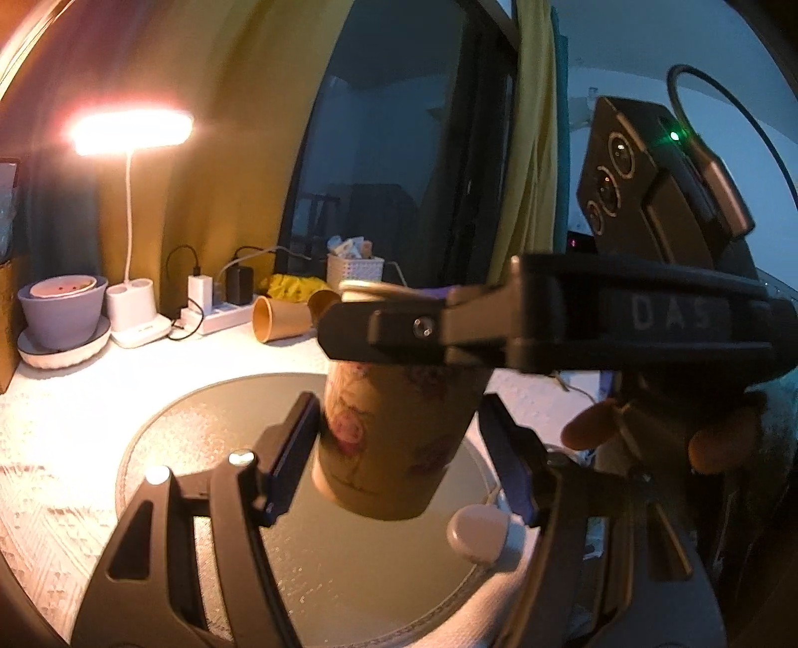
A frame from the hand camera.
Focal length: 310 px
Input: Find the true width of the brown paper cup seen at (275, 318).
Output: Approximately 2.3 inches.
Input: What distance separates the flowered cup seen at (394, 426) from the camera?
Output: Estimated at 3.7 inches.
